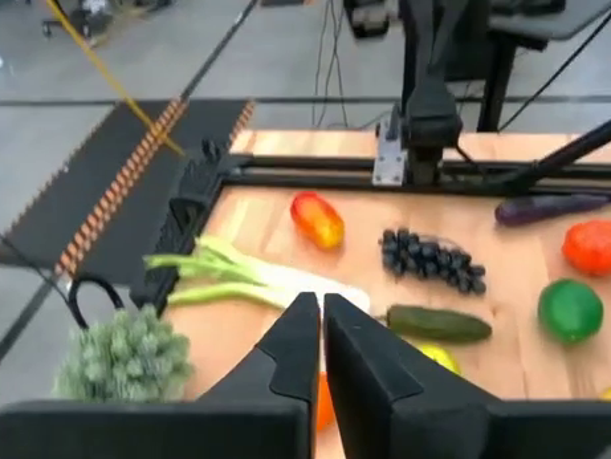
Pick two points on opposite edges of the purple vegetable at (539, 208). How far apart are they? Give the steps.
Actual span ≈ 17.1 cm
Edge pixels: (495, 214), (608, 200)
Span in the image = sqrt((608 - 495)^2 + (214 - 200)^2) = 114 px
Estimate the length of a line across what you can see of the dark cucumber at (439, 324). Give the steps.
Actual span ≈ 12.9 cm
Edge pixels: (386, 318), (491, 331)
Span in the image = sqrt((491 - 386)^2 + (331 - 318)^2) = 106 px
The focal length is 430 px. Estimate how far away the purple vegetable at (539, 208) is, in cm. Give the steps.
Distance from the camera = focal length * actual span / span in the image = 430 * 17.1 / 114 = 64.5 cm
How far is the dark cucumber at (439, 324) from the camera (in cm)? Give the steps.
Distance from the camera = focal length * actual span / span in the image = 430 * 12.9 / 106 = 52.3 cm
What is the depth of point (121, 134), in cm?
273.3
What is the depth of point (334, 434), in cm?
49.0
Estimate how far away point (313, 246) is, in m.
0.694
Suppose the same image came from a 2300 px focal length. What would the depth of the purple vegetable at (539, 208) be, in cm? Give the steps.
Distance from the camera = focal length * actual span / span in the image = 2300 * 17.1 / 114 = 345.0 cm
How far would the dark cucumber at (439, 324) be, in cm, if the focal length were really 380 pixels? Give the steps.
Distance from the camera = focal length * actual span / span in the image = 380 * 12.9 / 106 = 46.2 cm
